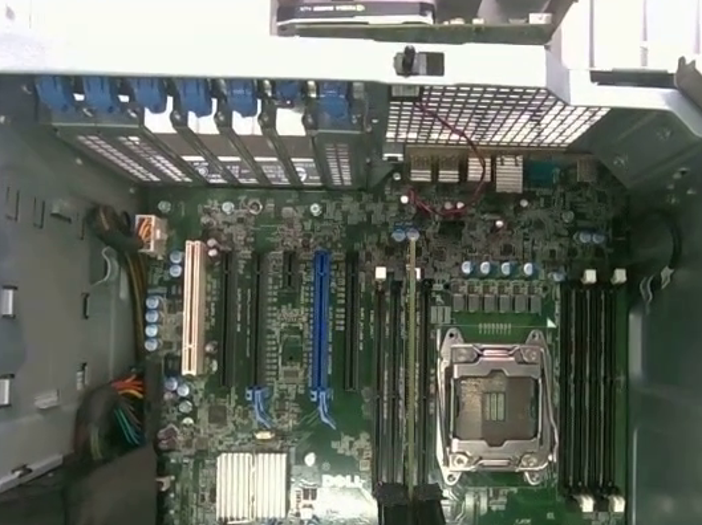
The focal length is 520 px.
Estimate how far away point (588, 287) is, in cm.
35.1
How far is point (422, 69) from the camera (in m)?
0.203
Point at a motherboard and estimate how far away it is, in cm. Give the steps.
Location: (353, 340)
Endpoints: (164, 382), (626, 360)
Size in the image = √((626 − 164)² + (382 − 360)²) = 463 px
True size ≈ 30.7 cm
Distance from the camera = focal length × true size ÷ size in the image = 520 × 30.7 ÷ 463 = 34.5 cm
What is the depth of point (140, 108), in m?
0.239
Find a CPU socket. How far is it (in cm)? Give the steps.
Location: (495, 405)
Endpoints: (496, 345), (496, 469)
Size in the image = 469 − 345 = 124 px
True size ≈ 8.2 cm
Distance from the camera = focal length × true size ÷ size in the image = 520 × 8.2 ÷ 124 = 34.4 cm
